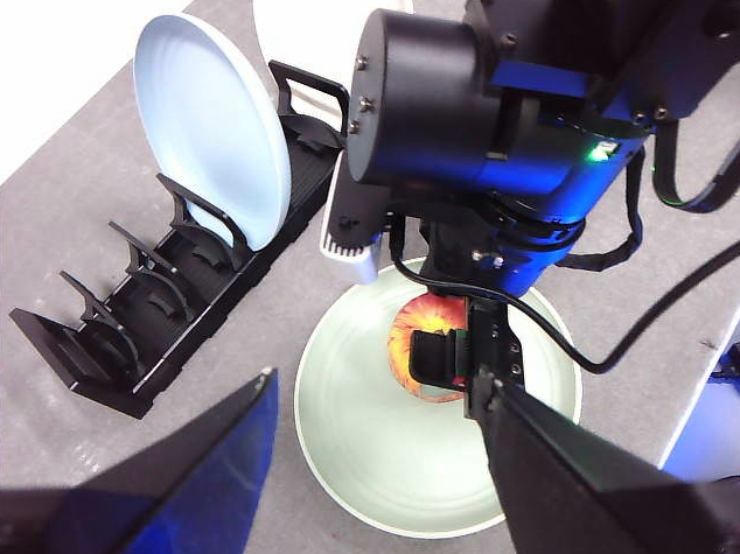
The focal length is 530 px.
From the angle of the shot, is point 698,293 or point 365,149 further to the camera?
point 698,293

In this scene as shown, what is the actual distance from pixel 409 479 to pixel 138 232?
400 mm

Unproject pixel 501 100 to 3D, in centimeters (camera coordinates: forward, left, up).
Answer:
(17.2, -4.3, 5.7)

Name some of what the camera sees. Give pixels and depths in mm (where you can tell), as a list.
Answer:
- plate rack [148, 336]: 483 mm
- green plate [358, 465]: 374 mm
- red-and-yellow apple [402, 341]
- blue plate [211, 127]: 472 mm

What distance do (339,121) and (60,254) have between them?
0.347m

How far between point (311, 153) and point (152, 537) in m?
0.494

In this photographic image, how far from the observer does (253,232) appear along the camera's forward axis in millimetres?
473

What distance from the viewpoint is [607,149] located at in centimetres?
18.0

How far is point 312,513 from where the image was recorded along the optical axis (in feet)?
1.230

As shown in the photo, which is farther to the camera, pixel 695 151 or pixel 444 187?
pixel 695 151

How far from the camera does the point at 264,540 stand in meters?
0.374

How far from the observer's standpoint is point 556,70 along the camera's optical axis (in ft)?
0.518

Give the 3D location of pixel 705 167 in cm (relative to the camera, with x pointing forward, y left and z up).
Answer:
(42.0, -26.7, 8.7)

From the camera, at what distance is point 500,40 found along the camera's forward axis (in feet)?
0.516

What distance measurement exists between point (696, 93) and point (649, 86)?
0.050 feet

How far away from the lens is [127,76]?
749 millimetres

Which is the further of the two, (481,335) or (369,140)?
(481,335)

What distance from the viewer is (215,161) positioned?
1.594 feet
